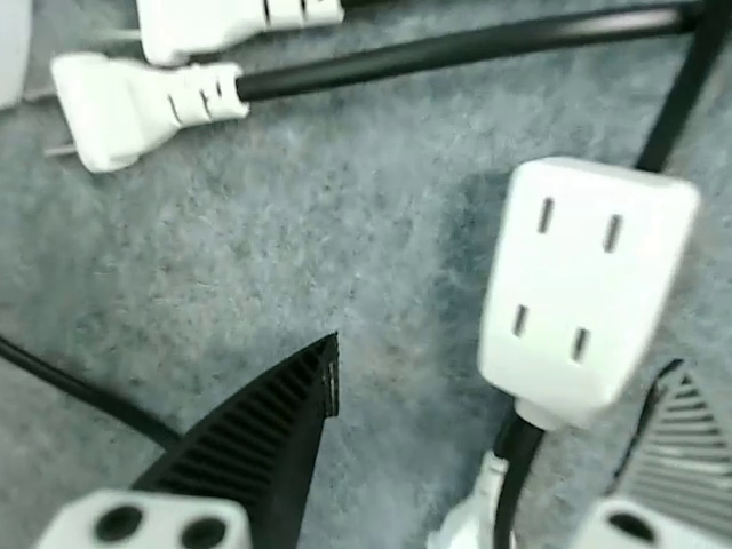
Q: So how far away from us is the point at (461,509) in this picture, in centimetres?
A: 14.5 cm.
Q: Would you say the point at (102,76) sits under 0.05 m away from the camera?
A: Nope.
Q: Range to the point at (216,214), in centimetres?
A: 12.3 cm.
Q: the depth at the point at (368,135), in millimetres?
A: 112 mm.
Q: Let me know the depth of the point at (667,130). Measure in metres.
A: 0.102 m.
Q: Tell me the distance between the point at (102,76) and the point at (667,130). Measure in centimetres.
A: 11.1 cm.
